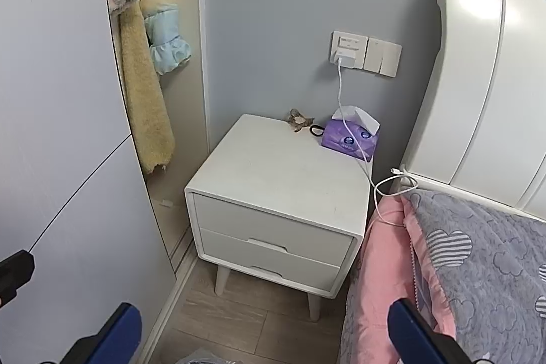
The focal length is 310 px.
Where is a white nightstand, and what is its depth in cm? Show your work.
Pixel: (276, 204)
Edge pixels: (185, 190), (363, 238)
Size in the image = sqrt((363 - 185)**2 + (238 - 190)**2) = 184 px
Real size ~ 38.8 cm
Depth = focal length * real size / size in the image = 310 * 38.8 / 184 = 65.4 cm
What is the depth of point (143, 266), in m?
0.736
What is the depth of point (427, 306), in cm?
49.5
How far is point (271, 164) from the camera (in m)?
0.707
